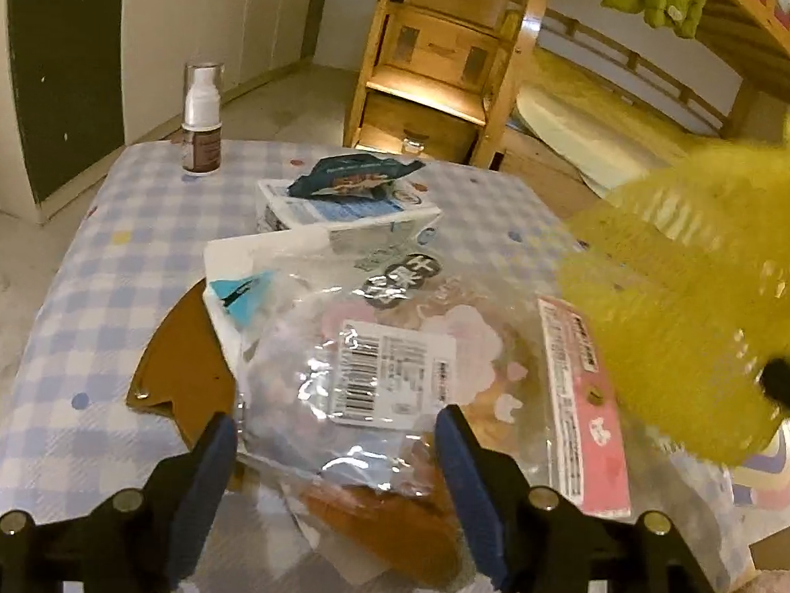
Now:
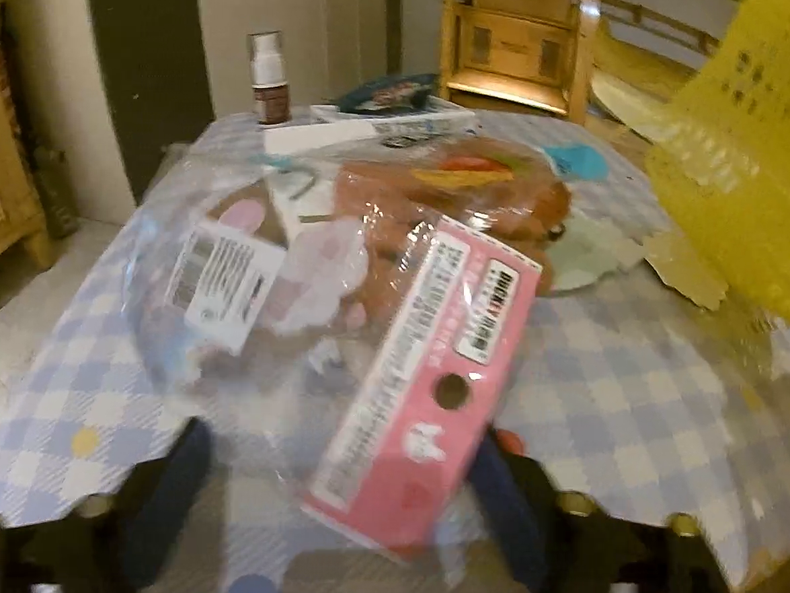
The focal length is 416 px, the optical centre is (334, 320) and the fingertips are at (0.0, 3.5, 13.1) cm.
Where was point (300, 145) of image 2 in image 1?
[249, 258]
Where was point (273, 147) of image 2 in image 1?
[219, 264]
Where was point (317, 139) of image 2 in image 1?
[267, 250]
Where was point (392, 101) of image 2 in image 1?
[352, 190]
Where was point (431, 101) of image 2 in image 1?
[393, 189]
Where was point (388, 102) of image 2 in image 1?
[348, 190]
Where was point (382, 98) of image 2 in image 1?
[342, 187]
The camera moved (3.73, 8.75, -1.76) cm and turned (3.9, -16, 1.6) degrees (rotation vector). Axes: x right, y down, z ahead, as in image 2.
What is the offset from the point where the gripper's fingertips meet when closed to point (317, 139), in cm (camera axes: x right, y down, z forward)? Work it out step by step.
Same point in image 1: (267, 250)
Lens distortion: too large to triangulate
Depth by eye ~ 23.1 cm
Right of the camera ~ -1.0 cm
Down from the camera ~ -10.7 cm
From the fingertips = (right, down, depth) - fingertips = (-1.0, -10.7, 23.1) - (0.0, 3.5, 13.1) = (-1.0, -14.2, 10.0) cm
Would the fingertips close on that exact spot? no
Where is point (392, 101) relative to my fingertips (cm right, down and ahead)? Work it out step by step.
Same point in image 1: (352, 190)
Lens distortion: too large to triangulate
Depth by eye ~ 26.1 cm
Right of the camera ~ 4.1 cm
Down from the camera ~ -15.3 cm
From the fingertips = (right, down, depth) - fingertips = (4.1, -15.3, 26.1) - (0.0, 3.5, 13.1) = (4.1, -18.8, 13.0) cm
Would the fingertips close on that exact spot? no
